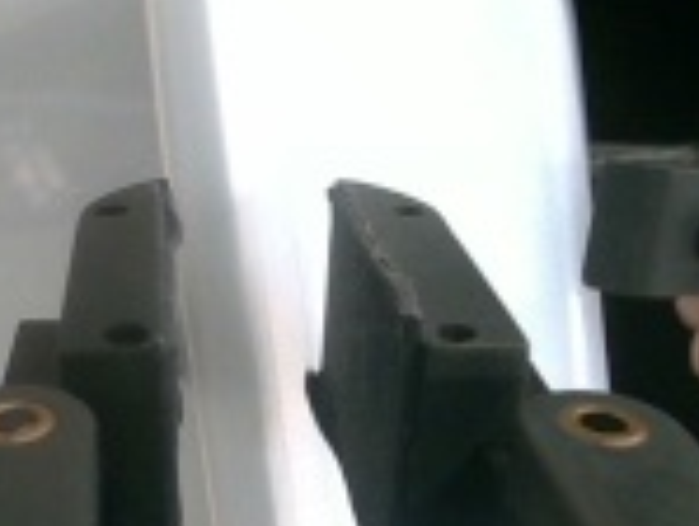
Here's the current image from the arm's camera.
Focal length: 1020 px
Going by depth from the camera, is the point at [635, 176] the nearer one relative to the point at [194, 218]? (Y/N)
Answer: N
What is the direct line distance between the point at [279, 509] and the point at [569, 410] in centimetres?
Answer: 4.5
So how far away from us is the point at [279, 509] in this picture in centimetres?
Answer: 11.4
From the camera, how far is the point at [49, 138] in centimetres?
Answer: 13.1
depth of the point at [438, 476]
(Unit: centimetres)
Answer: 8.3
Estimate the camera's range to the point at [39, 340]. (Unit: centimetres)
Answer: 9.0
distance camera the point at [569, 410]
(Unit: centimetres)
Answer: 7.9
